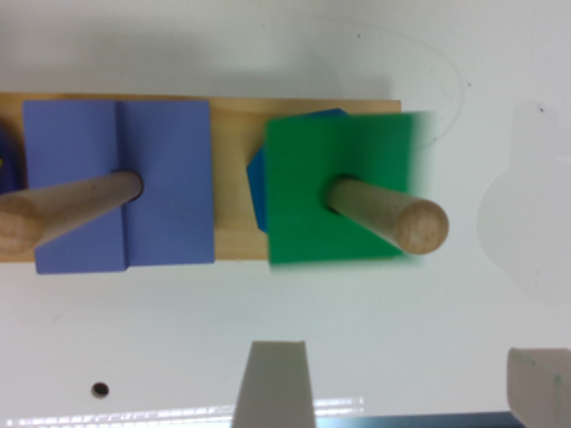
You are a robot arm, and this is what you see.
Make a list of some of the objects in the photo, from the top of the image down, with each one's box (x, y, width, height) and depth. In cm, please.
wooden peg board: [0, 93, 401, 167], 28.7 cm
blue rectangular block: [23, 102, 104, 171], 24.5 cm
blue rectangular block: [118, 102, 96, 164], 25.8 cm

